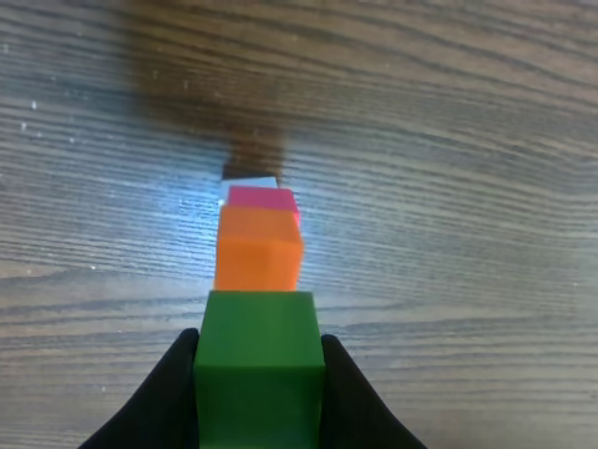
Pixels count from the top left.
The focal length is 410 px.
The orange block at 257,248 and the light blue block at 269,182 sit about 6.9 centimeters from each other.
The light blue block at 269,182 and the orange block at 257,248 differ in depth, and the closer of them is the orange block.
